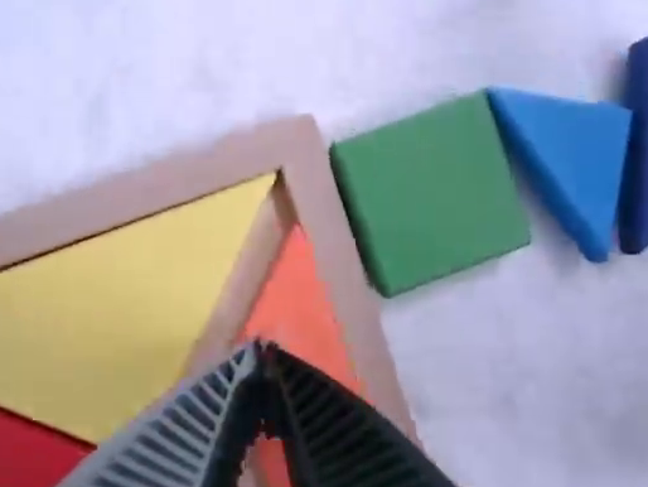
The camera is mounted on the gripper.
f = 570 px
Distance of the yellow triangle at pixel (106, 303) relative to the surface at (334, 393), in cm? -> 4.9 centimetres
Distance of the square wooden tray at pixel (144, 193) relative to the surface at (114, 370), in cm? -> 3.7 centimetres
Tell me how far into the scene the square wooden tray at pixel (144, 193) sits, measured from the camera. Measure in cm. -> 11.4 centimetres
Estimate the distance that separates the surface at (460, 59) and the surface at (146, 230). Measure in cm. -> 7.5 centimetres
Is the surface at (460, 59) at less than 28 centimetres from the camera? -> Yes
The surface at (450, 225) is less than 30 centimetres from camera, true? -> Yes
